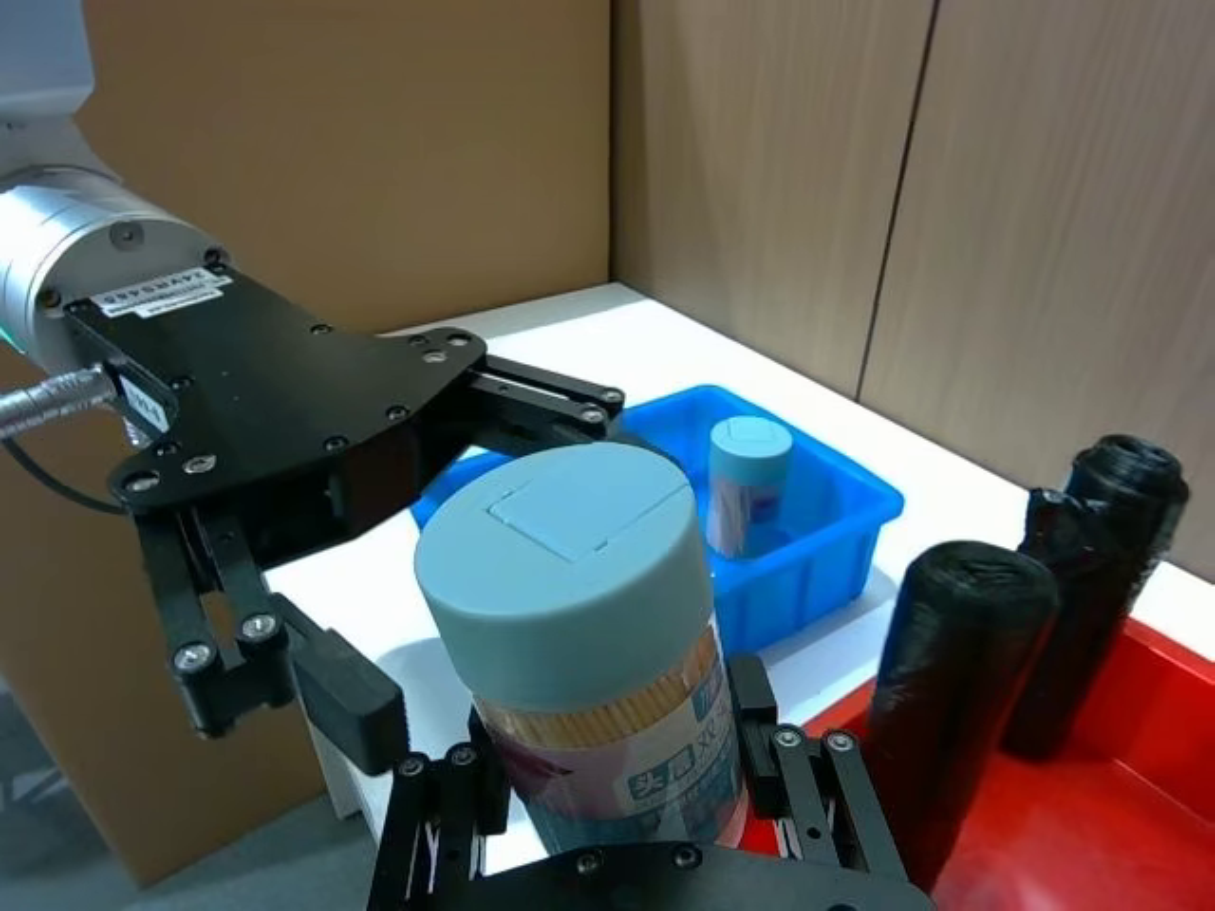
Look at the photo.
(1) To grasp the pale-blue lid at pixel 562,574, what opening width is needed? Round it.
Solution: 4 cm
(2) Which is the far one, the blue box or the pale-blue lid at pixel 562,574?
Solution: The blue box
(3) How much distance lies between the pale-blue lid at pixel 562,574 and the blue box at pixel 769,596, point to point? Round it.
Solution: 31 cm
